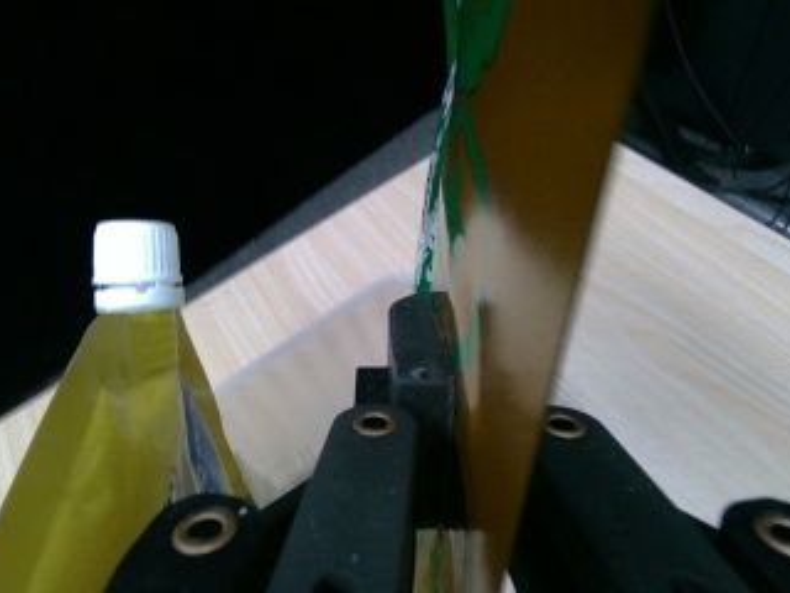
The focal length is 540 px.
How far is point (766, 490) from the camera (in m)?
0.244
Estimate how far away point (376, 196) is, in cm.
40.8
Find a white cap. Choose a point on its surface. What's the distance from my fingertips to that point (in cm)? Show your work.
Where the fingertips would meet: pixel (424, 328), depth ≈ 11.2 cm
White cap: pixel (137, 277), depth ≈ 12.7 cm
Forward = object depth - fingertip depth = 12.7 - 11.2 = 1.5 cm
Right of the fingertips ≈ -6.7 cm
Down from the fingertips ≈ -1.1 cm
Total distance = sqrt(forward^2 + right^2 + down^2) = sqrt(1.5^2 + (-6.7)^2 + (-1.1)^2) = 7.0 cm
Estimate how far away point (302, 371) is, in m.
0.301
